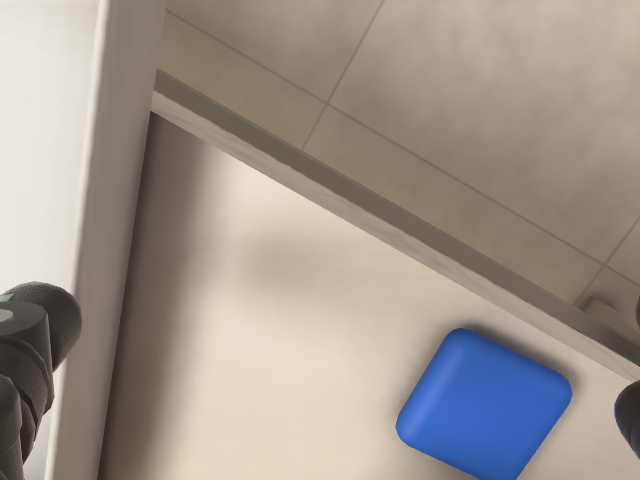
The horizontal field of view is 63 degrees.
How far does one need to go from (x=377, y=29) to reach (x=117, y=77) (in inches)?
31.77

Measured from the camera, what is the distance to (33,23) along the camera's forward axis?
203 mm

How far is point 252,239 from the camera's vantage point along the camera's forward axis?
0.737 ft

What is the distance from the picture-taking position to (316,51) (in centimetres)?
91.4

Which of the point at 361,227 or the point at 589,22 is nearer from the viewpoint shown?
the point at 361,227

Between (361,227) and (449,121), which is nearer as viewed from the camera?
(361,227)

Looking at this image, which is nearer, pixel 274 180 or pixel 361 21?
pixel 274 180

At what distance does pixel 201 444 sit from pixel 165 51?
0.833 m

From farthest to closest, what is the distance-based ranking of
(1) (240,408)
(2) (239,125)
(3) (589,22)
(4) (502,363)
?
1. (3) (589,22)
2. (2) (239,125)
3. (1) (240,408)
4. (4) (502,363)

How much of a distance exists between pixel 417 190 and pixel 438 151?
79mm

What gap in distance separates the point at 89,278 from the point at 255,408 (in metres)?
0.101

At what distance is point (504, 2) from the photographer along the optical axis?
2.883 feet

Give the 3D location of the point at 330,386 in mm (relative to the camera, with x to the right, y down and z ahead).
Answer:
(5, 67, 240)

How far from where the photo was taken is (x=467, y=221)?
0.974 m

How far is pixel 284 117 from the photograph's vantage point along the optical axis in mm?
945

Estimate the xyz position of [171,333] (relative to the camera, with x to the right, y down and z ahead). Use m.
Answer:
(-0.068, 0.043, 0.238)

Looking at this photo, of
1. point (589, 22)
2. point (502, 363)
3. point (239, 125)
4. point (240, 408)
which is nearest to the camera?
point (502, 363)

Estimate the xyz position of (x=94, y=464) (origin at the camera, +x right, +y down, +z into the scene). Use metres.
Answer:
(-0.106, 0.106, 0.245)

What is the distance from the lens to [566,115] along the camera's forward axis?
91.8cm

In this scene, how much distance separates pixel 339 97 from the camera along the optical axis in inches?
36.66

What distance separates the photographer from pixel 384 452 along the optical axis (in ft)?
0.810

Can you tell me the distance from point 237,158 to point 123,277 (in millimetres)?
71

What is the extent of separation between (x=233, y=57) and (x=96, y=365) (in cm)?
80.3
